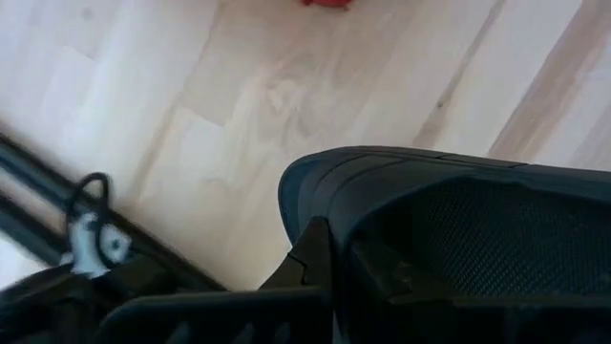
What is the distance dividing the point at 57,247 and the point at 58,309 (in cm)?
16.8

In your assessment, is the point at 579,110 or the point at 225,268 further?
the point at 225,268

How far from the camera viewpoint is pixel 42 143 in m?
0.30

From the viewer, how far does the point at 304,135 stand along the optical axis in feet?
0.81

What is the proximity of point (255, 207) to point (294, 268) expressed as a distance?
0.19 metres

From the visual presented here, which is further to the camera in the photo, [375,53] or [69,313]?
[375,53]

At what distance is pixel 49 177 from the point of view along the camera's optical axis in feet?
0.94

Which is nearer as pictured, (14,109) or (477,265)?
(477,265)

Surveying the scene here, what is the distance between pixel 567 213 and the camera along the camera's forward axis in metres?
0.13

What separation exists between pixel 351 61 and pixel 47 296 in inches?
9.23

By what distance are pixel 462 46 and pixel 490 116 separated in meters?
0.05

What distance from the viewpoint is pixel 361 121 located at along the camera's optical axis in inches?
9.28

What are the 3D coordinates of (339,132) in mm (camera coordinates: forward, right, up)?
(240, 24, 33)

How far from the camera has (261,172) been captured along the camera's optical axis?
0.835ft

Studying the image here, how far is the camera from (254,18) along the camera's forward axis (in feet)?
0.82

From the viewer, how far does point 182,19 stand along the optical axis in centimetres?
26.2

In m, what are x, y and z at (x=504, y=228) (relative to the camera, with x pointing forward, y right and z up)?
(0.132, 0.084, -0.023)
